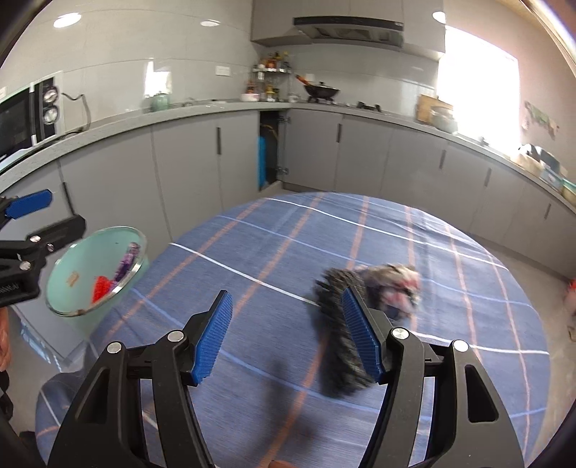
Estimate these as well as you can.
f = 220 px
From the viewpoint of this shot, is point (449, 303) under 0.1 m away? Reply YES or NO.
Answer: NO
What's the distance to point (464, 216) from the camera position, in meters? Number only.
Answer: 1.34
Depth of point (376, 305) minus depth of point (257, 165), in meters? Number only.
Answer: -1.26
